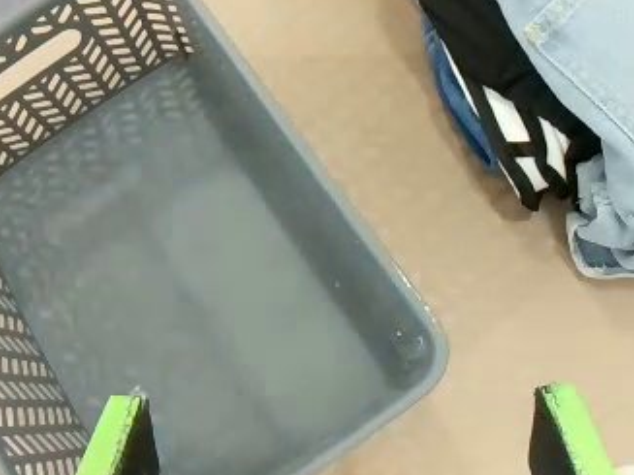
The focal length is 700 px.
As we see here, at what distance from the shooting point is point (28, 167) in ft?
1.589

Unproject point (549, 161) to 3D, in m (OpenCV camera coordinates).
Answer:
(0.143, -0.045, 0.413)

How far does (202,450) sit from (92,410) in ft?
0.263

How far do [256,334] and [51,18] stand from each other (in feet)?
0.774

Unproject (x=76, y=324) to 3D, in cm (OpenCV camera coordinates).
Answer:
(-16.3, 6.1, 45.5)

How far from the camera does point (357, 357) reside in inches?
17.21

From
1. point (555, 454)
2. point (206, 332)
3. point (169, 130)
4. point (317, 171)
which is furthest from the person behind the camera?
point (169, 130)

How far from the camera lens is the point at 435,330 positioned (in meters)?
0.314

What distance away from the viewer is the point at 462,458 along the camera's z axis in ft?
1.380

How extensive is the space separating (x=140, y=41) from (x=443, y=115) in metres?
0.215

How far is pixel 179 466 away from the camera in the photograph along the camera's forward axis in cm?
42.9

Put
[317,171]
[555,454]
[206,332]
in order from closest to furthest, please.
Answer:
1. [555,454]
2. [317,171]
3. [206,332]

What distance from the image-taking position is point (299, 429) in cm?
42.8

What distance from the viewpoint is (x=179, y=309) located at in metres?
0.452

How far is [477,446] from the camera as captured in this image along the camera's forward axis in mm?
421

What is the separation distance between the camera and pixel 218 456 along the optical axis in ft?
1.405

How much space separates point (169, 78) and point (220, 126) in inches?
2.23

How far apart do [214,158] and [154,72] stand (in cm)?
8.4

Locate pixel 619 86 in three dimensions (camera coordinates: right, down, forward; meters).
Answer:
(0.161, -0.078, 0.343)

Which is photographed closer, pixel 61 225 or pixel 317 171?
pixel 317 171

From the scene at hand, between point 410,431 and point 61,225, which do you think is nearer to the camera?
point 410,431

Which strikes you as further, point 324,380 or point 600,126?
point 324,380

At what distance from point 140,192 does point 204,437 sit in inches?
6.71
